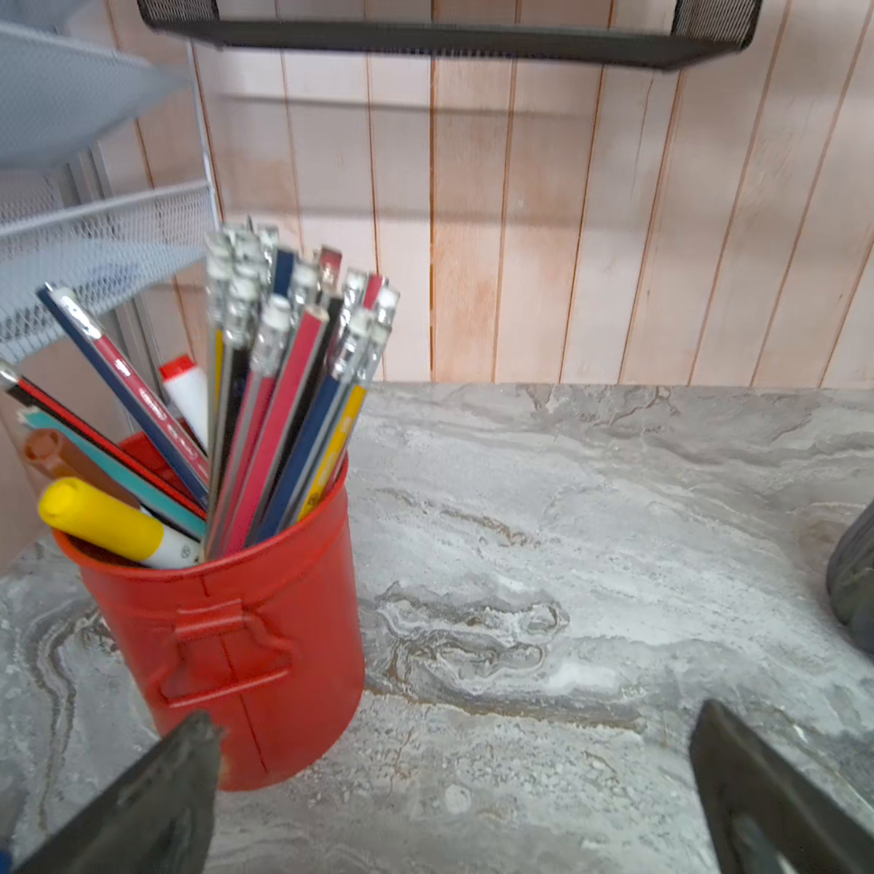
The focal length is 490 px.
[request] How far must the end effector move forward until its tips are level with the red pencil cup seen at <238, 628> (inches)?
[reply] 1.8
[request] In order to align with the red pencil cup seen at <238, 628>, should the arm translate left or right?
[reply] left
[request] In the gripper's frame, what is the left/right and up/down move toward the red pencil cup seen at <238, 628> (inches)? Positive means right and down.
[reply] -2.6, 1.0
